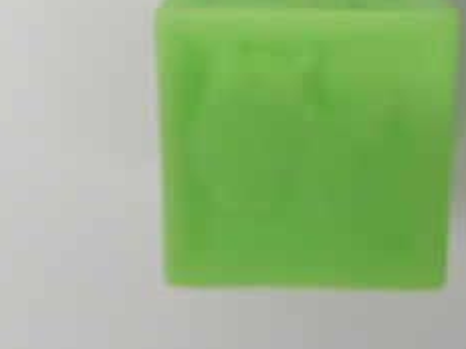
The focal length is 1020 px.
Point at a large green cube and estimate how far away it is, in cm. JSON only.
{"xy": [305, 81], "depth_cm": 18.5}
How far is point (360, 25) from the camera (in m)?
0.183
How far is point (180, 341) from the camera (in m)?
0.257
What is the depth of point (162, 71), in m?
0.185
